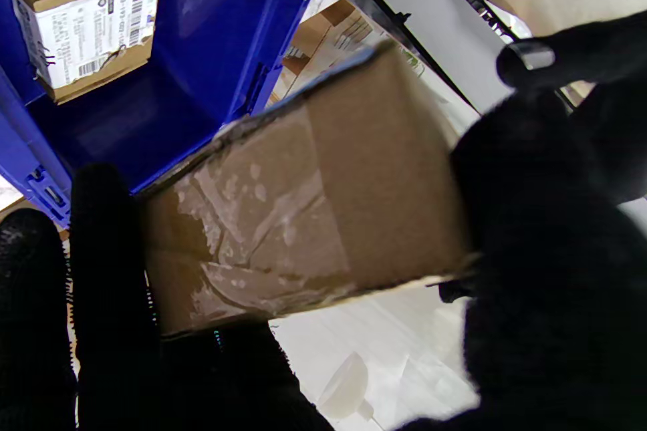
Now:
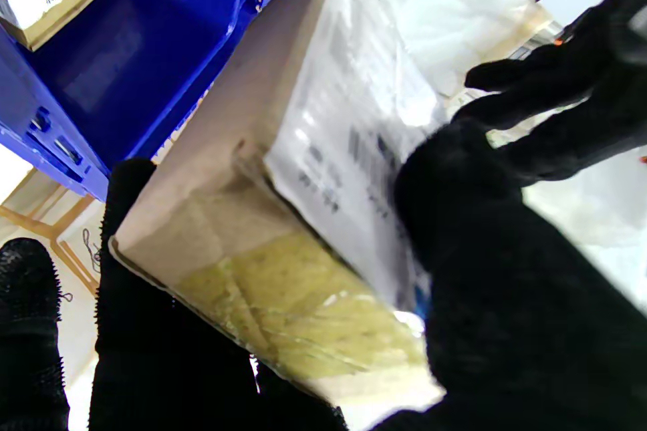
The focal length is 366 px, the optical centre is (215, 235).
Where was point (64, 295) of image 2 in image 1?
hidden
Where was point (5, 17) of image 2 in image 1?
[43, 76]
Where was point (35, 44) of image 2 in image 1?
[61, 100]
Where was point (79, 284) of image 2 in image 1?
hidden
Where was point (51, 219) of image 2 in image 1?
hidden
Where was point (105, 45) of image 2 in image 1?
[121, 111]
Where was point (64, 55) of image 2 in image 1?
[85, 110]
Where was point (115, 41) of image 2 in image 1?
[130, 110]
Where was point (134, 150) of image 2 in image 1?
hidden
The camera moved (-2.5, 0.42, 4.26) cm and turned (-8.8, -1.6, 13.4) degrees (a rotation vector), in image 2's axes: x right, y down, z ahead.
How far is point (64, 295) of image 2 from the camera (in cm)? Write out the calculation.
Same point in image 1: hidden, so can't triangulate
Depth ~ 61.9 cm
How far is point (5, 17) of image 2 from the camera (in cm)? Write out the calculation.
Same point in image 1: (43, 76)
Lens distortion: small
Without the rotation = (43, 76) rotated by (8.8, 1.6, -13.4) degrees = (3, 55)
Disparity in y = 55 - 17 = 38 px
Pixels from centre = 55 - 235 = -180 px
Depth = (focal length * move down - pixels from centre * move ahead) / disparity = (366 * 0.42 - (-180) * 4.26) / 38 = (153.72 - (-766.8)) / 38 = 920.52 / 38 = 24.2 cm
